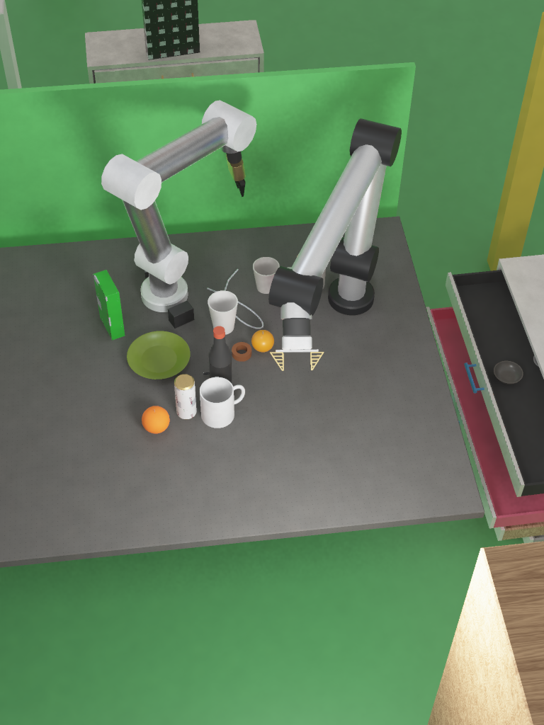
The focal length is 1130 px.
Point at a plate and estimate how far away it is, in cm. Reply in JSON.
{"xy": [158, 355], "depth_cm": 313.1}
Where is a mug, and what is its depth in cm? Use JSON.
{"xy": [218, 401], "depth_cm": 302.9}
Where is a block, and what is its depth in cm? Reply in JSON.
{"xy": [180, 314], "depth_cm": 317.1}
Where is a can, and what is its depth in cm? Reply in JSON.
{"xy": [185, 396], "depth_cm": 291.5}
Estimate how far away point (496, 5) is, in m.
5.459
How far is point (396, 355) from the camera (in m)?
3.147
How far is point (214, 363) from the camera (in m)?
2.952
